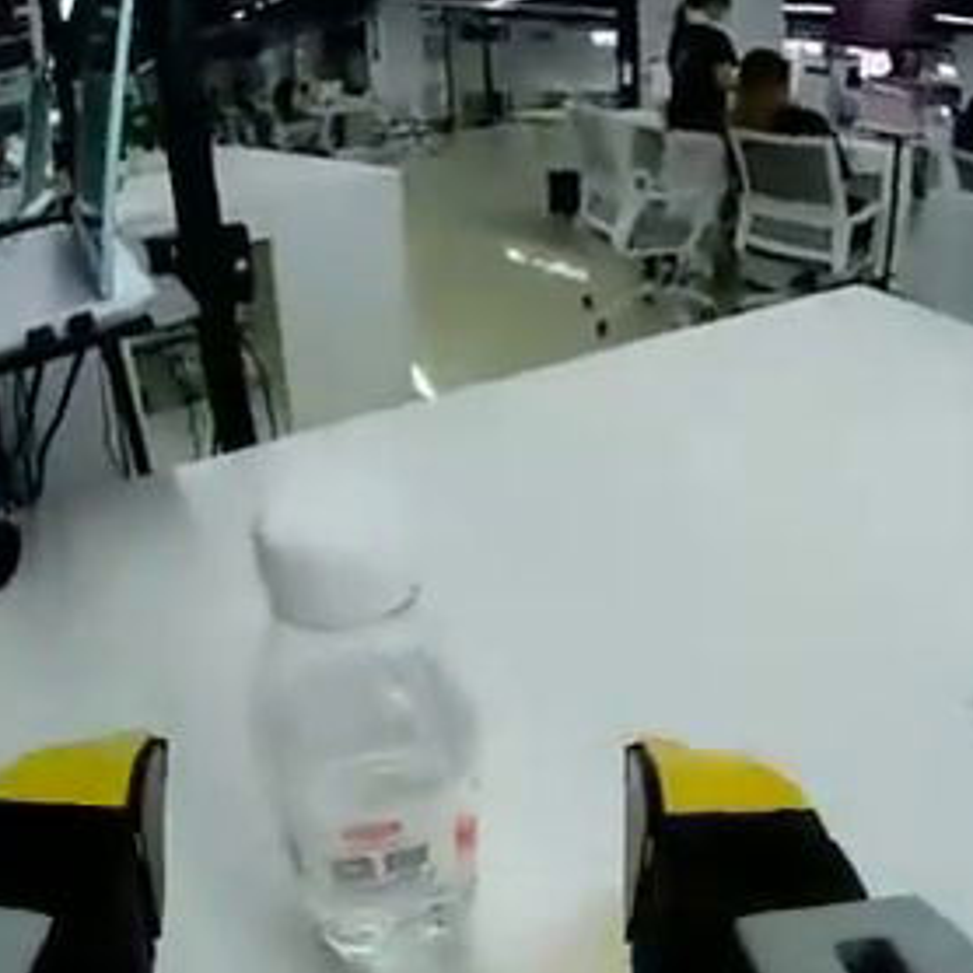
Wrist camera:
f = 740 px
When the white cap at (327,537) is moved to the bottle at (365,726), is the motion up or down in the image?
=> down
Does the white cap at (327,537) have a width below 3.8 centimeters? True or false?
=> true
